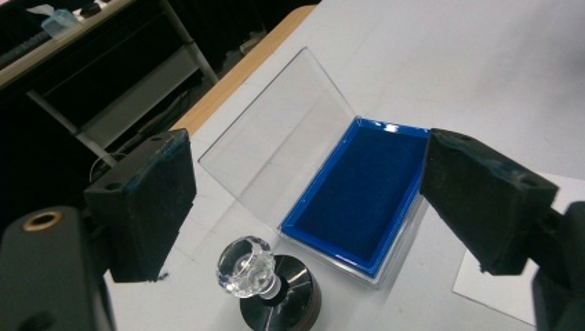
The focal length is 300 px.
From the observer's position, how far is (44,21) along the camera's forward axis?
0.976m

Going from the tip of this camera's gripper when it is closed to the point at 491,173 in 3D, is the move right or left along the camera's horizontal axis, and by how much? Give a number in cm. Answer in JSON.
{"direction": "right", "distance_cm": 4.5}

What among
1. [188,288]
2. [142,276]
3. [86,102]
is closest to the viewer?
[142,276]

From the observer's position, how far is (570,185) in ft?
0.643

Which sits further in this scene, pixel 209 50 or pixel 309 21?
pixel 209 50

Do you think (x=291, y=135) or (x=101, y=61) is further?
(x=101, y=61)

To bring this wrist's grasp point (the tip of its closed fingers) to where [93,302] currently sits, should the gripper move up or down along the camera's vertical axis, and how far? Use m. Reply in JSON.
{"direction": "down", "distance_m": 0.026}

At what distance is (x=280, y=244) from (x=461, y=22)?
0.337 m

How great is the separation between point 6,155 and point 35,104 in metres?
0.245

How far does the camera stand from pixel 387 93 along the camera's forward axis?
322mm

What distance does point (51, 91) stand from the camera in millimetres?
1283

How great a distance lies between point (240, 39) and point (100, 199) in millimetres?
2350

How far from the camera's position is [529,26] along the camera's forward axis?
1.017ft

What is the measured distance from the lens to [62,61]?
906 millimetres

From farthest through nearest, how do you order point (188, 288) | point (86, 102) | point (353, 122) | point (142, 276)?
1. point (86, 102)
2. point (353, 122)
3. point (188, 288)
4. point (142, 276)

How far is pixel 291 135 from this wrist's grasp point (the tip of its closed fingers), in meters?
0.148

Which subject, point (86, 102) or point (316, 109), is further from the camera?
point (86, 102)

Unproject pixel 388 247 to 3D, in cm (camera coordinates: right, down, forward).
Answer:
(6.3, 5.4, 19.8)

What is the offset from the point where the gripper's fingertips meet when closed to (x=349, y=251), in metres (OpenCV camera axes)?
(0.034, 0.064, 0.098)

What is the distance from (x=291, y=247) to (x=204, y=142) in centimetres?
20.9

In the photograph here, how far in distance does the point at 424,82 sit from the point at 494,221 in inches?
10.80

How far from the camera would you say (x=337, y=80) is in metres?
0.371

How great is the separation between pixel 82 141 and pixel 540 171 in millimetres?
1667

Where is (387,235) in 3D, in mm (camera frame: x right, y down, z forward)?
(64, 47, 204)

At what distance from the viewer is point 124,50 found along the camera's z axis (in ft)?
4.841

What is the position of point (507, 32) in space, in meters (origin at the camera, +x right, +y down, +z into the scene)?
(0.228, -0.143, 0.317)

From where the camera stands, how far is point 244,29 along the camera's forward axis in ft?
7.198
